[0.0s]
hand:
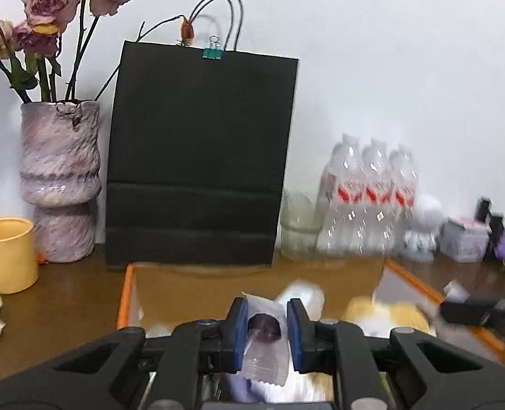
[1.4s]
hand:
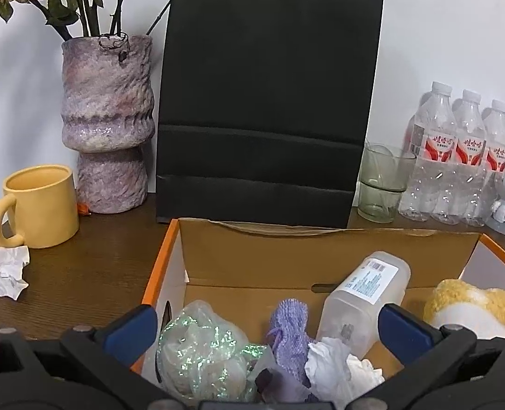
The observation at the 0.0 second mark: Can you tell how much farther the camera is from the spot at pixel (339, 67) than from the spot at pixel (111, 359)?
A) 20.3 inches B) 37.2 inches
A
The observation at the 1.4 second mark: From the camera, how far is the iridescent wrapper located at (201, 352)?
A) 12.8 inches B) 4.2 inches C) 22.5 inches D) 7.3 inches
D
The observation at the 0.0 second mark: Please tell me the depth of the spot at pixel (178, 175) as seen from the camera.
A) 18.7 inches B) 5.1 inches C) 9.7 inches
A
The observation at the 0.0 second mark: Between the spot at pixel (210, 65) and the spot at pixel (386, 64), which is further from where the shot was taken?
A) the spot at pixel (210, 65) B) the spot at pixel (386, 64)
B
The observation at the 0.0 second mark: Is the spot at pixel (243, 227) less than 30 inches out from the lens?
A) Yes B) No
A
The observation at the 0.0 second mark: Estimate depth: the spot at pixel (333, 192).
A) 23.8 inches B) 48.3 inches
A
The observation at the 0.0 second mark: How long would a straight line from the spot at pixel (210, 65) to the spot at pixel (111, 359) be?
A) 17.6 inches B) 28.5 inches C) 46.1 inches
A
